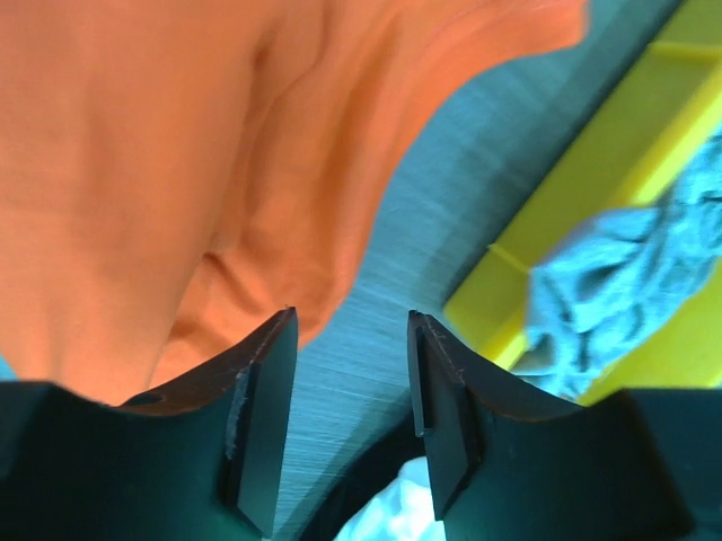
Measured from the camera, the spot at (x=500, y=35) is 7.0 in away.
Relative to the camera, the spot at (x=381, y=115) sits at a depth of 6.9 in.
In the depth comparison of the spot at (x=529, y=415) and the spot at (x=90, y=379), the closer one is the spot at (x=529, y=415).
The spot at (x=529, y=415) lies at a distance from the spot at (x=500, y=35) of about 6.5 in.
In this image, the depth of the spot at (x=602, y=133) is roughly 8.8 in.
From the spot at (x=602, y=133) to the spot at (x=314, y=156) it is 5.9 in.
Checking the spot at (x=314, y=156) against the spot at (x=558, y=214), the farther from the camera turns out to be the spot at (x=558, y=214).
